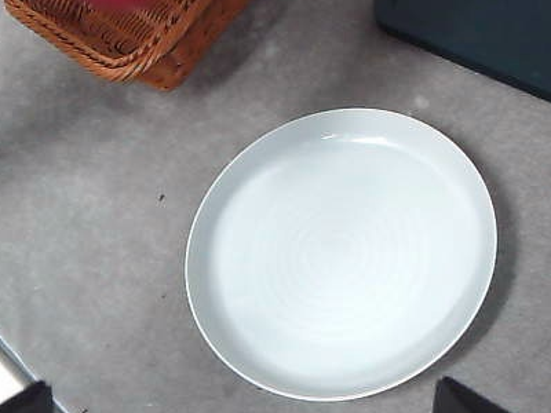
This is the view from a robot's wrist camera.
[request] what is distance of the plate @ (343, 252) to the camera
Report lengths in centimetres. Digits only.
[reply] 37.7
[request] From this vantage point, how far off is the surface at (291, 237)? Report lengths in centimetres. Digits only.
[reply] 39.3
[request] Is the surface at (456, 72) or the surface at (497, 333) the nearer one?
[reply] surface at (497, 333)
